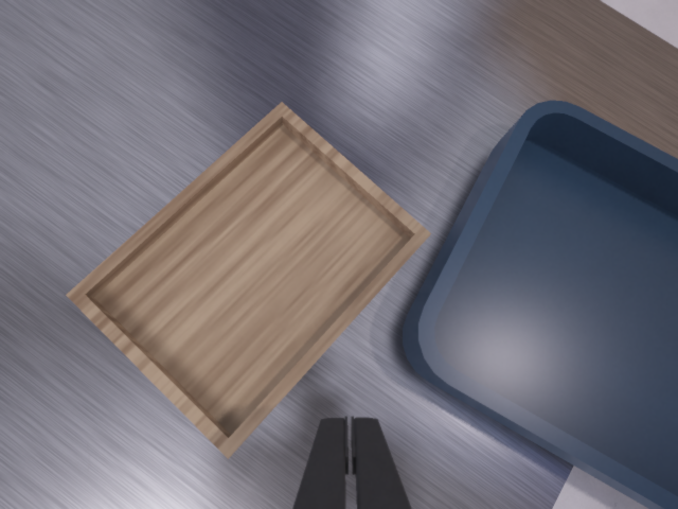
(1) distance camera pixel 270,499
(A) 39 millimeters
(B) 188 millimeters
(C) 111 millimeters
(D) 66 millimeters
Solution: B
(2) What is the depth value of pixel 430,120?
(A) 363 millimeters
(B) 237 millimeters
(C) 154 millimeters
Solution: B
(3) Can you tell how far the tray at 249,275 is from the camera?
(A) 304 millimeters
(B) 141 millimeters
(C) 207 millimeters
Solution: C
